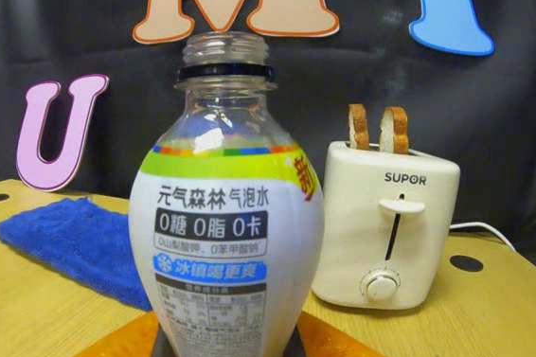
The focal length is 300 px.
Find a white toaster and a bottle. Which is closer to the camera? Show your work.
White toaster: at (386, 189), depth ≈ 22.8 cm
Bottle: at (226, 232), depth ≈ 7.0 cm
Comparison: 7.0 < 22.8
Closer: bottle
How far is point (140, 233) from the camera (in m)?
0.078
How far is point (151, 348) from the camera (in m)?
0.100
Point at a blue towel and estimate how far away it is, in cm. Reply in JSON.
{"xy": [70, 235], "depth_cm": 32.3}
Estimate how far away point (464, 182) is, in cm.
41.3
